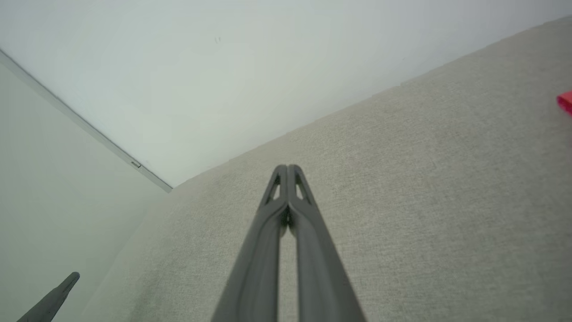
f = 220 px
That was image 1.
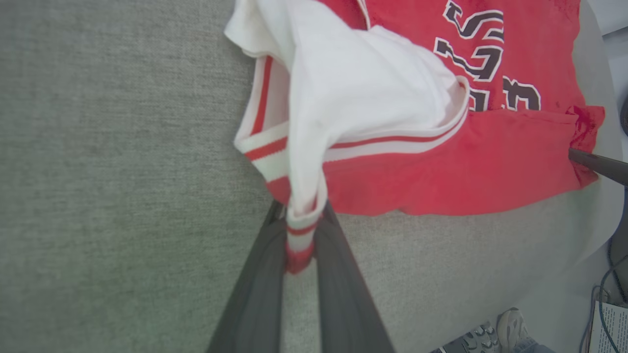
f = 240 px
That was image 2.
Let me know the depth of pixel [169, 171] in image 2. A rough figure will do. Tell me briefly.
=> Roughly 104 millimeters from the viewpoint.
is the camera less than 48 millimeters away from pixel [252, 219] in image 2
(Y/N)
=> N
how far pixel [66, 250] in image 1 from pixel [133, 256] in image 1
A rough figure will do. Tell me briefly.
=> ~399 millimeters
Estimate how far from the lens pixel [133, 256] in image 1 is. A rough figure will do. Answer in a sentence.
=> It's roughly 501 millimeters from the lens.
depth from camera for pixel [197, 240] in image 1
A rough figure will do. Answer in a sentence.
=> I'd say 384 millimeters.
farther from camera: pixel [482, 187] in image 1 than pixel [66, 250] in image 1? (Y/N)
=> N
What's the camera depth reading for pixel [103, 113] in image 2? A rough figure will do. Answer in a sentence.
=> I'd estimate 95 millimeters.
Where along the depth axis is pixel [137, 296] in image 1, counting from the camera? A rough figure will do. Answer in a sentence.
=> It's about 374 millimeters away.
